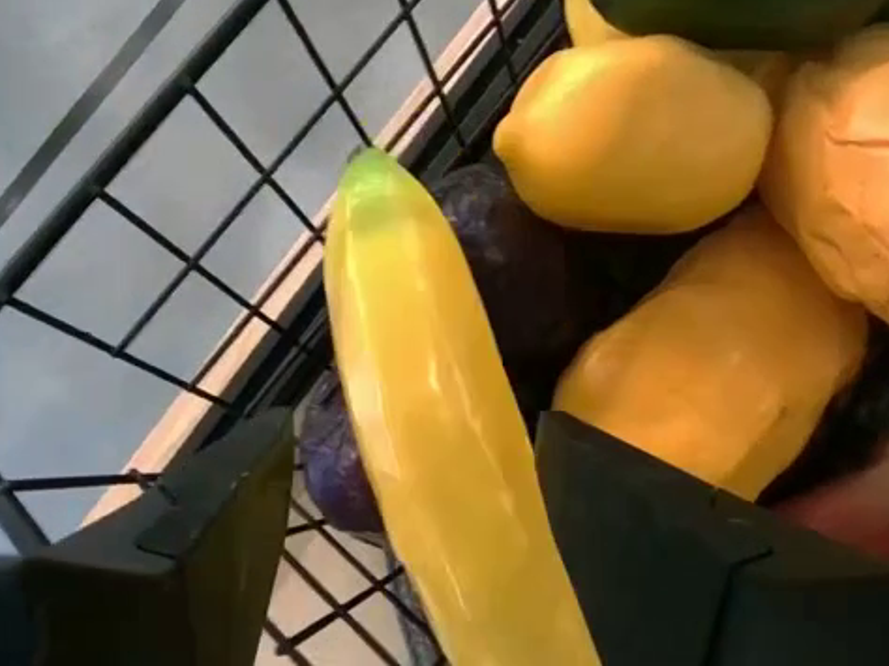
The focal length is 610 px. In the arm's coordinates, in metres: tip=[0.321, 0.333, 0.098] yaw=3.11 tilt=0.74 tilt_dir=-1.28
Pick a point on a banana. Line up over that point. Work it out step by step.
Banana: pixel (436, 423)
Where the gripper would land: (443, 453)
Offset right in the image ≈ -0.001 m
Offset up in the image ≈ 0.006 m
Image right, in the arm's axes = (cos(yaw), sin(yaw)) = (cos(3.11), sin(3.11)) = (-1.000, 0.032)
Image up, in the arm's axes = (-sin(yaw), cos(yaw)) = (-0.032, -1.000)
Move = offset right · image right + offset up · image up = -0.001 · (-1.000, 0.032) + 0.006 · (-0.032, -1.000) = (0.001, -0.006) m
Goal = tip + move = (0.321, 0.333) + (0.001, -0.006) = (0.322, 0.327) m
Length of the move = √(0.001² + (-0.006)²) = 0.006 m
Lined up before moving (within 0.02 m)? 0.006 < 0.02, so yes
